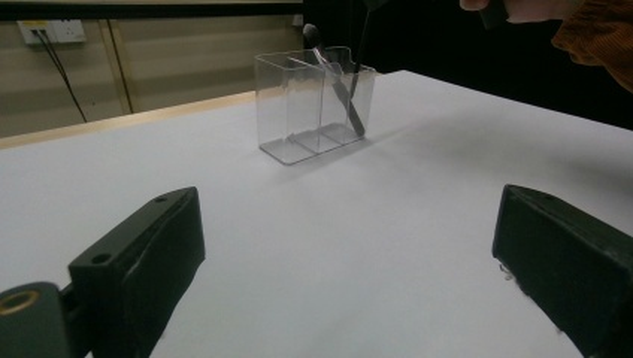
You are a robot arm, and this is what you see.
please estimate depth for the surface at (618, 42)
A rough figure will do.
roughly 0.29 m
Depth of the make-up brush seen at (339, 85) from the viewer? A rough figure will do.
roughly 0.33 m
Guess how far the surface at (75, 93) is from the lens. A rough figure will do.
roughly 1.22 m
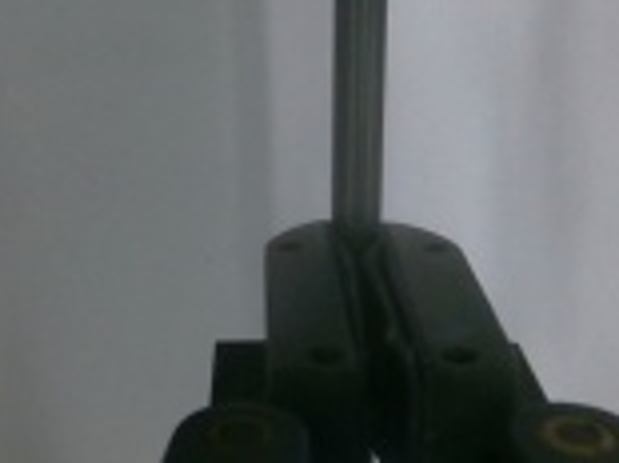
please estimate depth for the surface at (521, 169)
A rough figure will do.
roughly 0.16 m
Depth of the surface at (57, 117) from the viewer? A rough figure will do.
roughly 0.16 m
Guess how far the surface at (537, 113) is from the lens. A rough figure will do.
roughly 0.16 m
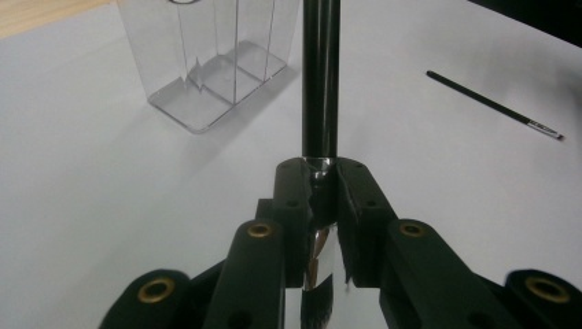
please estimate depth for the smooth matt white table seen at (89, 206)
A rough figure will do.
roughly 0.18 m
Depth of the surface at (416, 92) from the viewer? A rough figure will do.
roughly 0.31 m
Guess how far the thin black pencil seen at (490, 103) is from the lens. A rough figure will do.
roughly 0.32 m
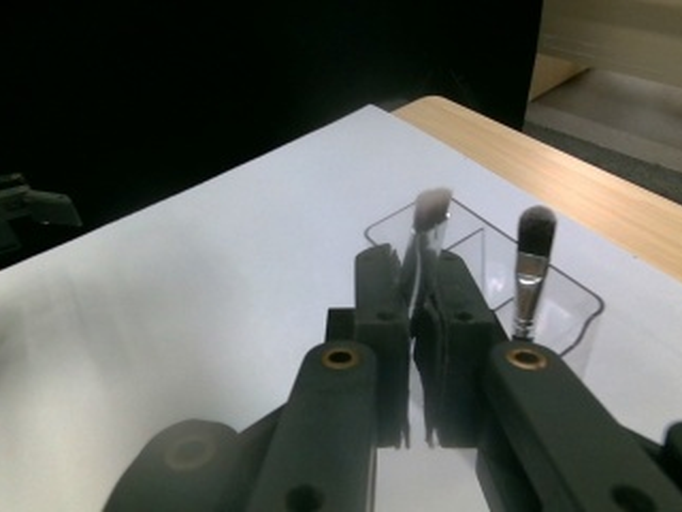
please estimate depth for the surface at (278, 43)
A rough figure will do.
roughly 0.91 m
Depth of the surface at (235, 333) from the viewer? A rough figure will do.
roughly 0.38 m
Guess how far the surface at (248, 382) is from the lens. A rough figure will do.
roughly 0.34 m
